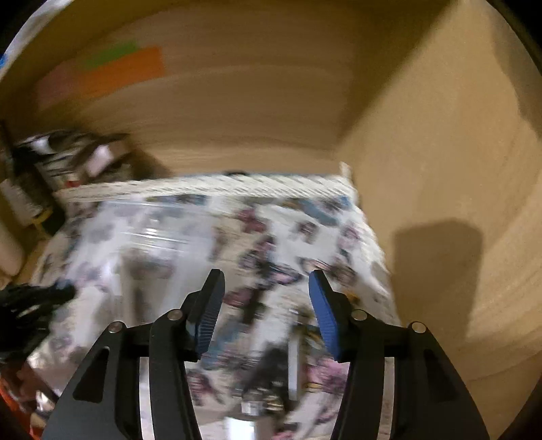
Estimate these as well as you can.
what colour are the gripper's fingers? the gripper's fingers are black.
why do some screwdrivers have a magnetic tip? a magnetic tip holds steel screws in place so they don't fall off while you're lining them up.
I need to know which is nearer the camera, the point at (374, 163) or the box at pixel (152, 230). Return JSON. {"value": "point at (374, 163)"}
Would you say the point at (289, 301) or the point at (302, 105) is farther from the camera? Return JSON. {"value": "point at (302, 105)"}
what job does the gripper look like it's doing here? it seems to be picking up small items from a patterned cloth, maybe to put them in the clear container.
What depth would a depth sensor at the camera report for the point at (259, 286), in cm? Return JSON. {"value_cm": 24.5}
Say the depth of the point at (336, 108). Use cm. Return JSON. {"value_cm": 31.1}
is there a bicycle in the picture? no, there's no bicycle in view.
